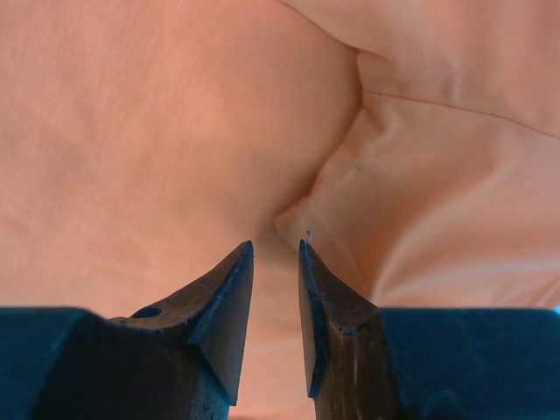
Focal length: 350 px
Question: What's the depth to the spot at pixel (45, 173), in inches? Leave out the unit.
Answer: 5.2

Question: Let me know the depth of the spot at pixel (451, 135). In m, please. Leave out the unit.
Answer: 0.145

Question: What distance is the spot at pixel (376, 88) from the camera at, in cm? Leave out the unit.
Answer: 13.1

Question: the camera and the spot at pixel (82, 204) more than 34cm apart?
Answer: No

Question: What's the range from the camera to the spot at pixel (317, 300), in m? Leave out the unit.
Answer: 0.084

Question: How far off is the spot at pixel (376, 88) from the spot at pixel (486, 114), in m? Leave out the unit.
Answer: 0.051

